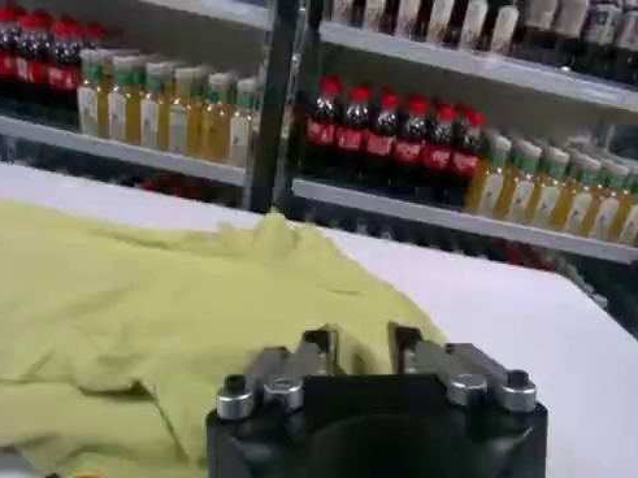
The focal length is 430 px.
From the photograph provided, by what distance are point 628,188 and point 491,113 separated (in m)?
0.439

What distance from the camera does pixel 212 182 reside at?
4.177 feet

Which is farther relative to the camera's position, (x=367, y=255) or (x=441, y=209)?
(x=441, y=209)

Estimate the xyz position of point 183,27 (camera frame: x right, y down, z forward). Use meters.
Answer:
(-0.381, -0.597, 1.256)

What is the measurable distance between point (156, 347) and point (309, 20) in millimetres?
808

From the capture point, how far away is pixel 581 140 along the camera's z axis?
128.7cm

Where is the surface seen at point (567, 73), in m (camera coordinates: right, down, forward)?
(0.574, -0.383, 0.954)

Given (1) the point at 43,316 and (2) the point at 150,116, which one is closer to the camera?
(1) the point at 43,316

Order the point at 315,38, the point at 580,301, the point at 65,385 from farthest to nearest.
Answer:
1. the point at 315,38
2. the point at 580,301
3. the point at 65,385

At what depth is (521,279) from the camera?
52.9cm

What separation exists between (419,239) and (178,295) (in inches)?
38.25

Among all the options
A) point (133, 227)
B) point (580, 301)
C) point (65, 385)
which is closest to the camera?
point (65, 385)

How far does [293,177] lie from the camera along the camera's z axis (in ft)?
3.406

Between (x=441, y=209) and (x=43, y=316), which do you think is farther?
(x=441, y=209)

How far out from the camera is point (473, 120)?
3.309 feet

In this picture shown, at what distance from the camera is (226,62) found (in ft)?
4.184

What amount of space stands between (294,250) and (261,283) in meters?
0.090

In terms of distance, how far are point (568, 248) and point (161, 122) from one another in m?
1.039

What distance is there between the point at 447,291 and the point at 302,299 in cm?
16.9

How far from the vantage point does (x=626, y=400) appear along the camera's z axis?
0.320 meters

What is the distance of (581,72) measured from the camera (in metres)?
0.972

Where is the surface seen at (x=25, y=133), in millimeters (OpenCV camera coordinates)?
(-693, -250, 1071)

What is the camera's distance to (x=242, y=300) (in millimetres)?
361
